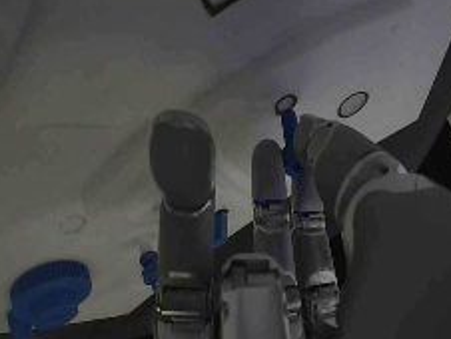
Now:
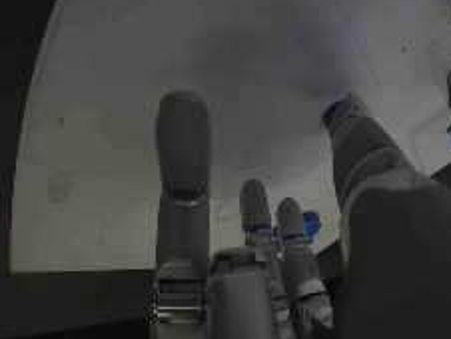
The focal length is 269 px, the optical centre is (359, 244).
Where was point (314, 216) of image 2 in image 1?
[73, 267]
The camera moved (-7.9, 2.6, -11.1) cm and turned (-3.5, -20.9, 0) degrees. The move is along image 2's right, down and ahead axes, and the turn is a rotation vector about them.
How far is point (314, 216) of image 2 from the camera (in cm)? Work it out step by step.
Same point in image 1: (73, 267)
Lens distortion: too large to triangulate
Depth by eye ≈ 27.5 cm
